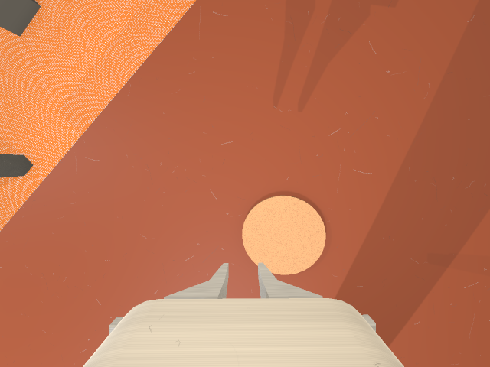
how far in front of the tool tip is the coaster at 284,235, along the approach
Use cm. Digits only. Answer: 8.8
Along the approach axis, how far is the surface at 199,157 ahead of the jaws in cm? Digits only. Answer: 9.8
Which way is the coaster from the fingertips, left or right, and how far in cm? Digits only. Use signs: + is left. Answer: -4.9
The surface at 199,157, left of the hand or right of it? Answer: left
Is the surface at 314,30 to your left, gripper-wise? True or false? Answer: false
